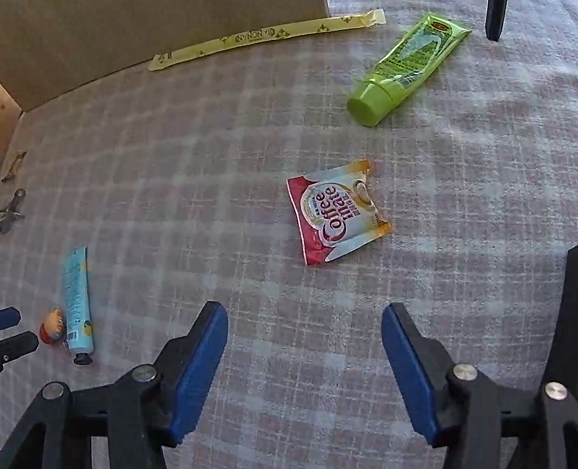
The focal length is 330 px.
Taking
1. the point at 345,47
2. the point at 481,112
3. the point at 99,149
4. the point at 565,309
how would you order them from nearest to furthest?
the point at 565,309, the point at 481,112, the point at 345,47, the point at 99,149

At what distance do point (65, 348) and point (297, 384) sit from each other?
238 millimetres

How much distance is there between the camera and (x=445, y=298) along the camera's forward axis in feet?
0.60

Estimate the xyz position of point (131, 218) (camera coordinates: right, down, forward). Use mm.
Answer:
(-140, -14, 273)

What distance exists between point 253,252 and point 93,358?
185mm

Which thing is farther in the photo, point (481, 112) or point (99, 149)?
point (99, 149)

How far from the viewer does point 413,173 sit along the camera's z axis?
8.31 inches

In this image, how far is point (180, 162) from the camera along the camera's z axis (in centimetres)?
27.1

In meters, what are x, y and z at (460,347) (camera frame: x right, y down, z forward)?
(0.103, 0.069, 0.174)

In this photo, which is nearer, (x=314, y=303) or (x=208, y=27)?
(x=314, y=303)

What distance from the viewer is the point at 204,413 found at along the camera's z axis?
0.21m

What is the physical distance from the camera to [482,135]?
0.661 feet

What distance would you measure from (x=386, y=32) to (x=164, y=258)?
27.2 cm

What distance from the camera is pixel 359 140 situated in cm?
22.8

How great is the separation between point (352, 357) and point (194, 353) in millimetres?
131

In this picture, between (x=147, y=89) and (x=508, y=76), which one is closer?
(x=508, y=76)

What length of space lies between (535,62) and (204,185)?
0.31m

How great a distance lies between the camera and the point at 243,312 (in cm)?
22.0

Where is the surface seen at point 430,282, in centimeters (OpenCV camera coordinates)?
(8.6, 3.0, 19.0)

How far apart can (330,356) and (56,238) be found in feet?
1.02

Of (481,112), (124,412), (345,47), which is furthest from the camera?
(345,47)

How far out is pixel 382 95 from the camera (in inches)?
8.23

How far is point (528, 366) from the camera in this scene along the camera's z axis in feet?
0.51
